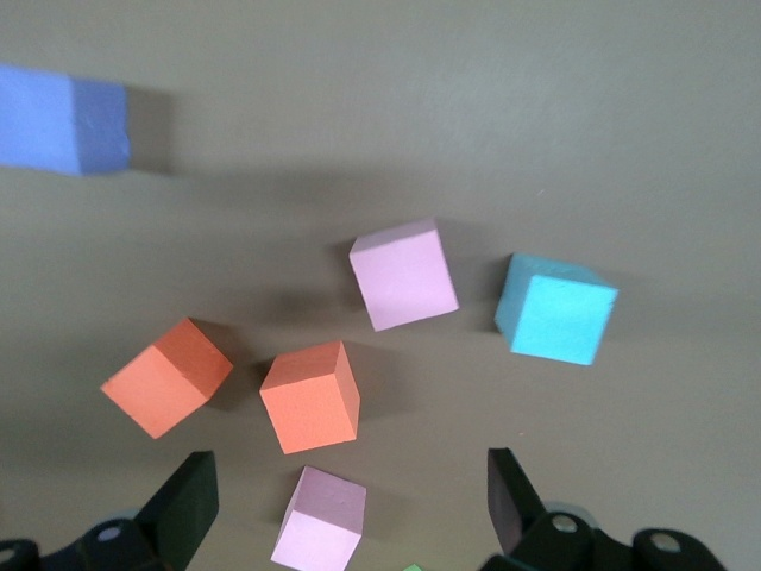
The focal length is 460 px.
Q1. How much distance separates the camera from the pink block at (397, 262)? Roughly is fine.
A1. 0.31 m.

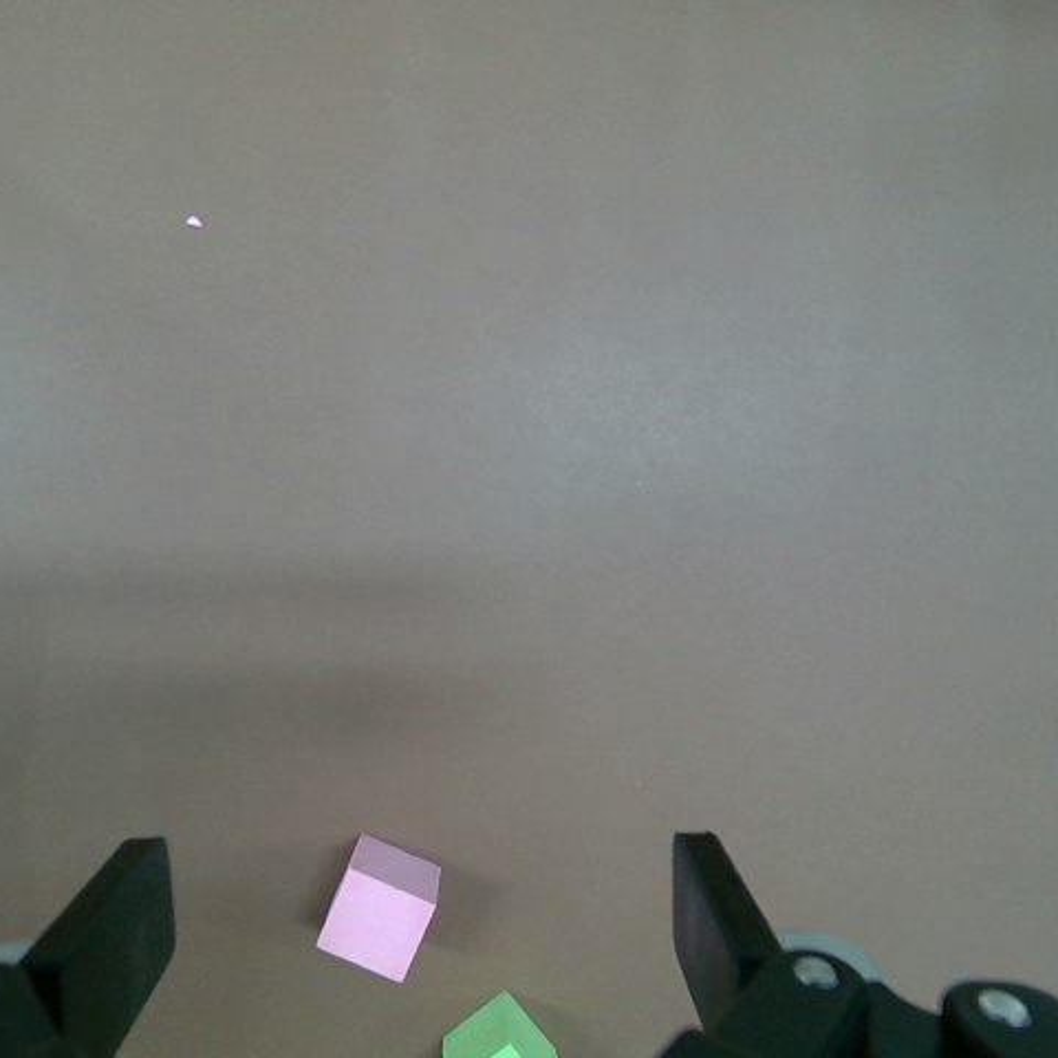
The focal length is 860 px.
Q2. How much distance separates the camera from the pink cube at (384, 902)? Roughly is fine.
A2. 0.56 m.

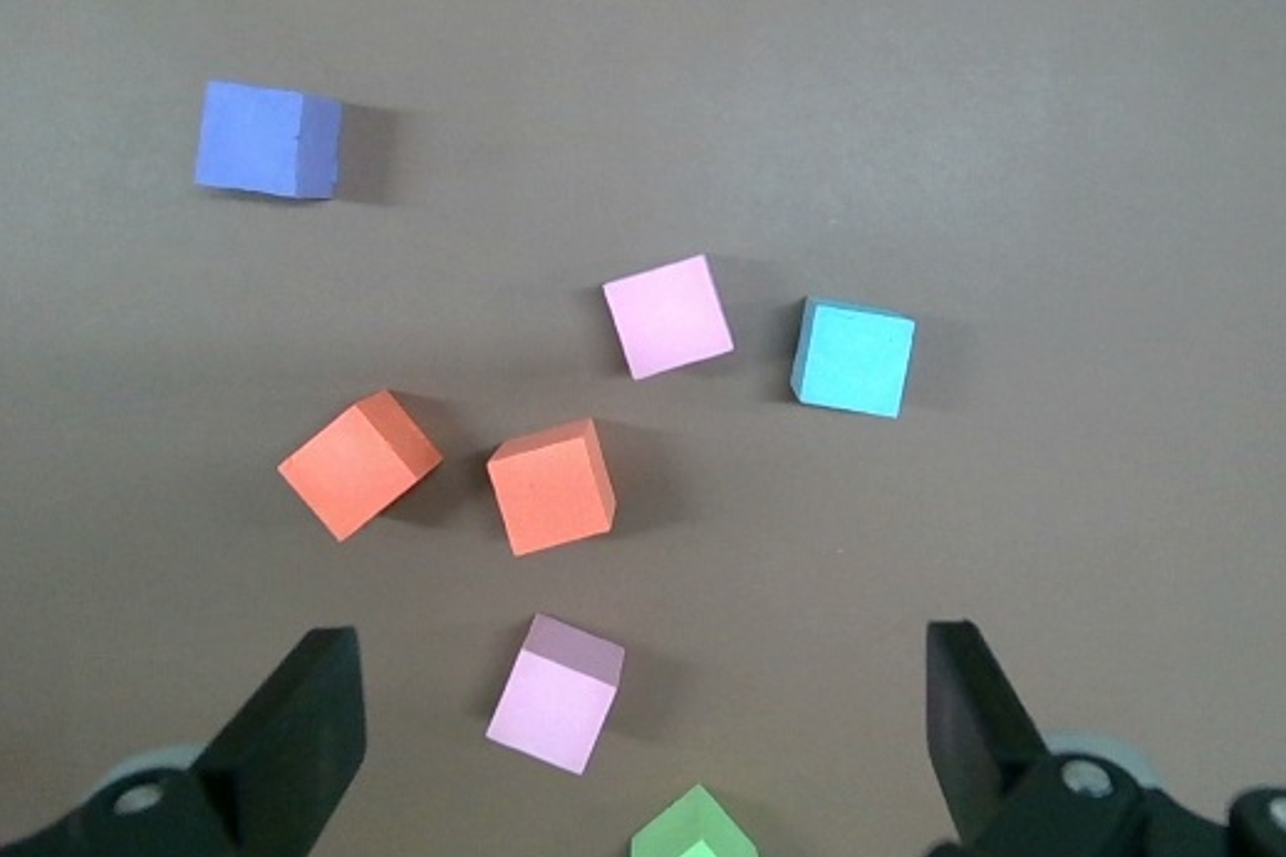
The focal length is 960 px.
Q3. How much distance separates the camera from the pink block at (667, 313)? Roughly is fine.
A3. 0.56 m.

